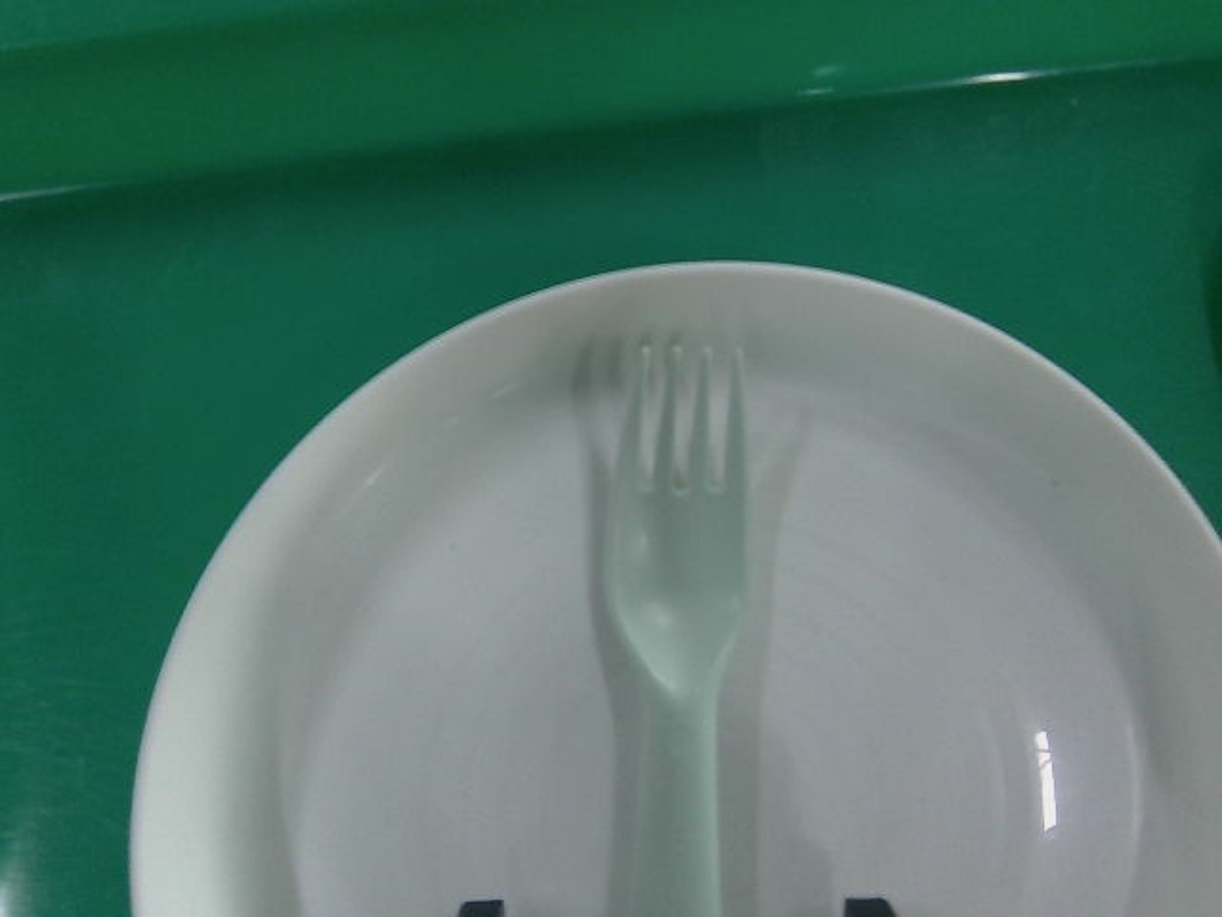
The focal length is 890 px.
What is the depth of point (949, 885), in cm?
15.5
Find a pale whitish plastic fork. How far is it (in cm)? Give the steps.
Position in the image: (676, 507)
Opposite edges: (618, 630), (738, 632)
Size in pixels = sqrt((738 - 618)^2 + (632 - 630)^2) = 120 px
Actual size ≈ 2.1 cm
Depth = focal length * actual size / size in pixels = 890 * 2.1 / 120 = 15.6 cm
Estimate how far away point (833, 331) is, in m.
0.151
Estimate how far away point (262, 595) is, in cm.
14.9
